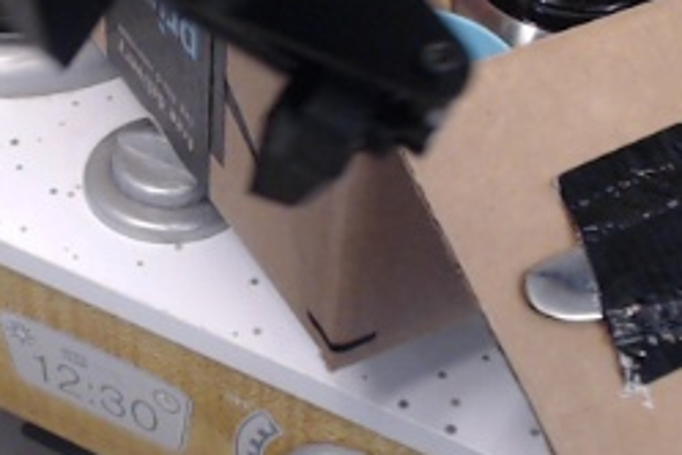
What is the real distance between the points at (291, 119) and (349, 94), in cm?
1.1
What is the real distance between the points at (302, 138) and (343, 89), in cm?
1.1
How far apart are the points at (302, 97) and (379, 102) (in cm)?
1.3
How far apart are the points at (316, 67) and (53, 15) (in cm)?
6.1
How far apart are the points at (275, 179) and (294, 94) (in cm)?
3.2
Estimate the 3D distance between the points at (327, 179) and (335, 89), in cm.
2.2
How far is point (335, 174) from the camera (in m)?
0.291
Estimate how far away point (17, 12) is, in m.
0.310
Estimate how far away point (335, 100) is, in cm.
27.6
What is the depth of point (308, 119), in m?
0.276
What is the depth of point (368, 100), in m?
0.275
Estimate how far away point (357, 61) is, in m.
0.263
